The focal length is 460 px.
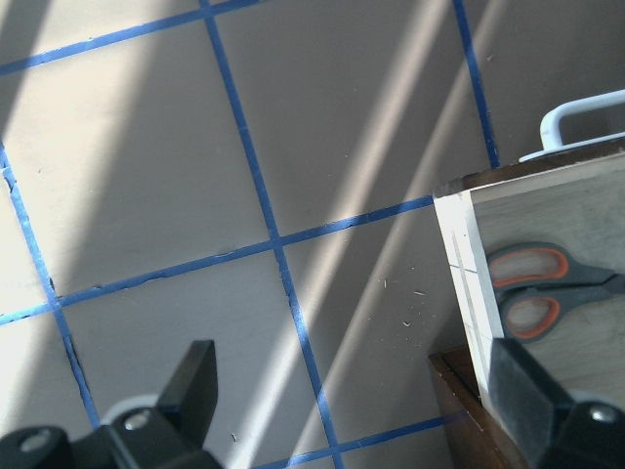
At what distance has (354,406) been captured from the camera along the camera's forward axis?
19.10 inches

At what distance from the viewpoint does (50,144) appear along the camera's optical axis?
44.6 centimetres

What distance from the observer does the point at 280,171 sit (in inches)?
17.93

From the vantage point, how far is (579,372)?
14.01 inches

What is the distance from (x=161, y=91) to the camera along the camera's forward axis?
444 millimetres

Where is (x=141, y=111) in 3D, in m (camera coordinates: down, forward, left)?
(-0.119, 0.446, 0.175)

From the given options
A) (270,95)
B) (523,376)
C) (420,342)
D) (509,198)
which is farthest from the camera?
(420,342)

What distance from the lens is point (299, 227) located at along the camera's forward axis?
0.462 m

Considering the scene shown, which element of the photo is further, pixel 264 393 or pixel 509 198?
pixel 264 393

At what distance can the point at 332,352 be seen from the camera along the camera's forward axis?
47.8cm

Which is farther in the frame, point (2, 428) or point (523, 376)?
point (2, 428)

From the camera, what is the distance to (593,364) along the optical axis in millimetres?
356

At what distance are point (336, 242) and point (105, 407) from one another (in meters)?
0.296

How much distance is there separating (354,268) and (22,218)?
0.335m

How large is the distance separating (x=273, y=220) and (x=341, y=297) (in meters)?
0.105

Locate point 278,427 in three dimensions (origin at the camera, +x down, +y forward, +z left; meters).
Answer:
(0.206, 0.485, 0.044)

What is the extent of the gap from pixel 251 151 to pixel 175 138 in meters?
0.076

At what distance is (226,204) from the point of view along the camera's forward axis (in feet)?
1.500

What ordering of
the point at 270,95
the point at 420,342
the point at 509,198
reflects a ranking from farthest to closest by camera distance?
1. the point at 420,342
2. the point at 270,95
3. the point at 509,198

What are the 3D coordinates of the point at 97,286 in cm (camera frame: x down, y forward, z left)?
(5.4, 46.2, 22.6)

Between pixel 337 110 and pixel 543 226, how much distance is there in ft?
0.712

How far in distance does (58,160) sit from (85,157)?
2.7 centimetres
